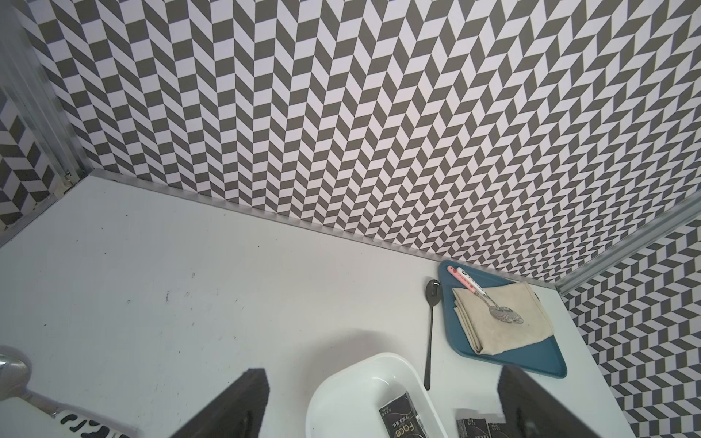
**In the gripper's frame of reference, is the box located at x=341, y=383 up or down from the jaws' axis, and how much? A rough figure will do.**
248 mm down

**What's the along-axis gap between the gripper tips and the box located at x=341, y=383? A rough figure will do.**
153 mm

**How far apart sideways are the gripper tips and the box located at x=341, y=383, and in what direction? A rough figure will do.**
36 mm to the left

